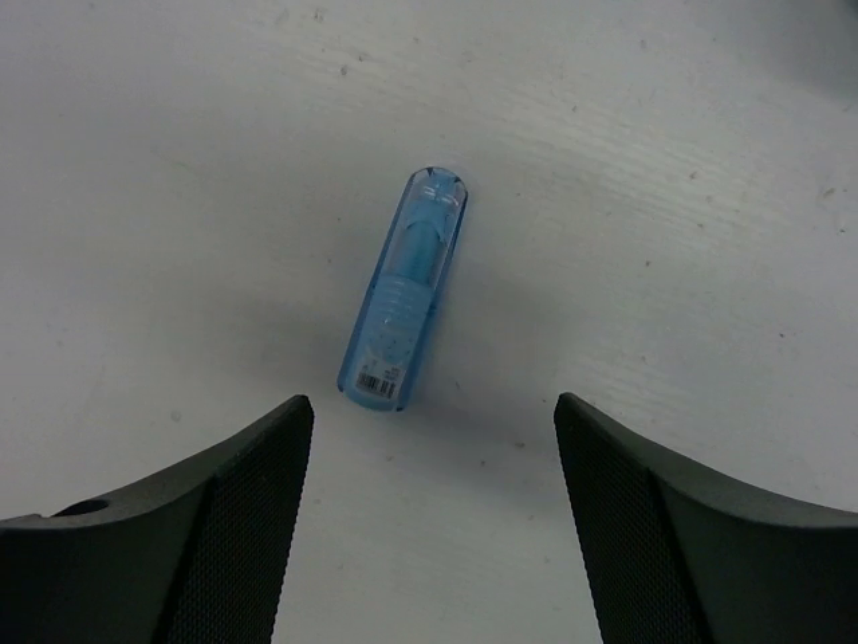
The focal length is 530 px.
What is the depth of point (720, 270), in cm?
17.7
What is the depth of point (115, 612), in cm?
6.1
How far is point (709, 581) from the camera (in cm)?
6.7
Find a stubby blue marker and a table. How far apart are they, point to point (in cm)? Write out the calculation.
Stubby blue marker: at (405, 294), depth ~ 17.3 cm
Table: at (162, 161), depth ~ 17.9 cm
Gap across the image ~ 9.6 cm
Depth gap = 17.9 - 17.3 = 0.6 cm
Distance = sqrt(gap across the image**2 + depth gap**2) = sqrt(9.6**2 + 0.6**2) = 9.6 cm
